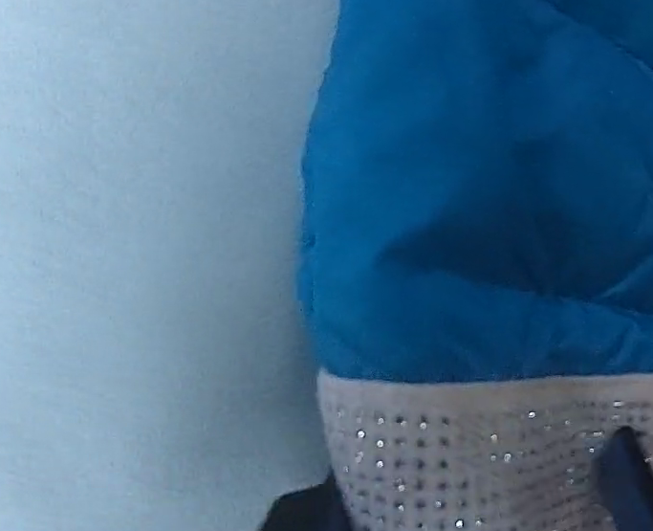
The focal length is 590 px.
Q1. If I'm looking through this camera, how far away is the spot at [427, 182] in inches? Roughly is fine.
A1. 4 in.

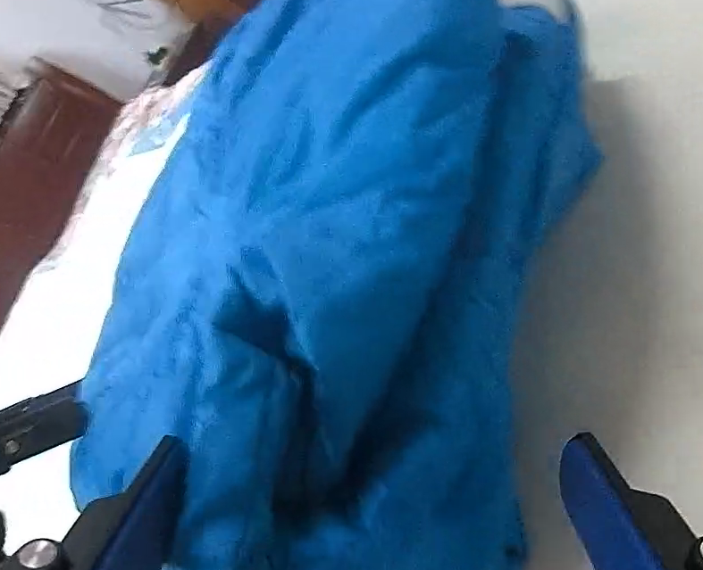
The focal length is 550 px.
Q2. If I'm looking through this camera, how far away is the spot at [139, 3] in inches? Roughly is fine.
A2. 102 in.

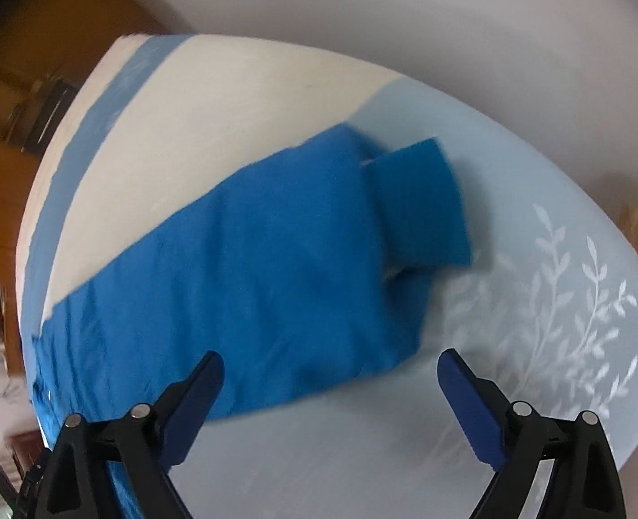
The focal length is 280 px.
Q3. If I'm looking through this camera, how far away is the spot at [425, 438] in inches? Roughly is fine.
A3. 4 in.

